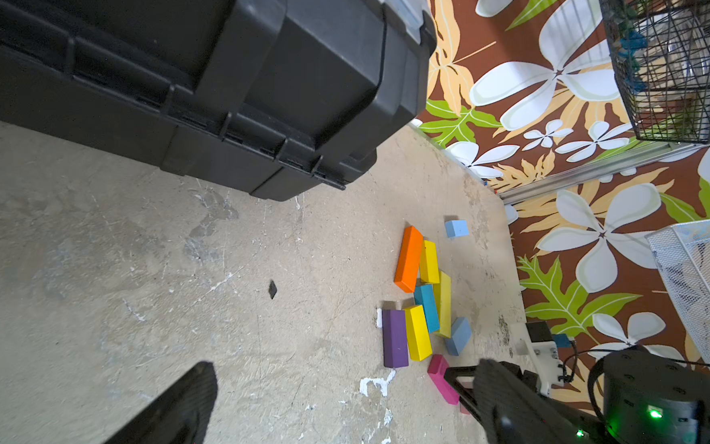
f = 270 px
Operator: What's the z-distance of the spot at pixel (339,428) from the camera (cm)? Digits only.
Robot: 25.8
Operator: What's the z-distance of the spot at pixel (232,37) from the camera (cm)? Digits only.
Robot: 10.3
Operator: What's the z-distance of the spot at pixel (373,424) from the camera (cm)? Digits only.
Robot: 28.7
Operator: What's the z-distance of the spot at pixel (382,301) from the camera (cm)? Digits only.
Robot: 34.4
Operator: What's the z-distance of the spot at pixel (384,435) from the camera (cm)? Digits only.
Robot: 29.4
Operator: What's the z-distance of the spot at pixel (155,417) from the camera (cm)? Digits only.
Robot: 6.8
